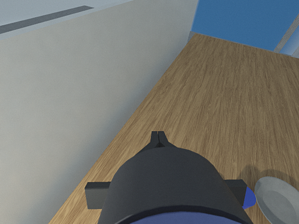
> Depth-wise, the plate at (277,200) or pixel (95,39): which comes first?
pixel (95,39)
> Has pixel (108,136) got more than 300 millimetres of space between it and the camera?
yes
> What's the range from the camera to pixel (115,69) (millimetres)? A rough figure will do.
486 millimetres
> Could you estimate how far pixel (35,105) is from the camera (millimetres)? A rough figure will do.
283 millimetres
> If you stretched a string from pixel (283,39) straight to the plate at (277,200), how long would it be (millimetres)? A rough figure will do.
1860 millimetres
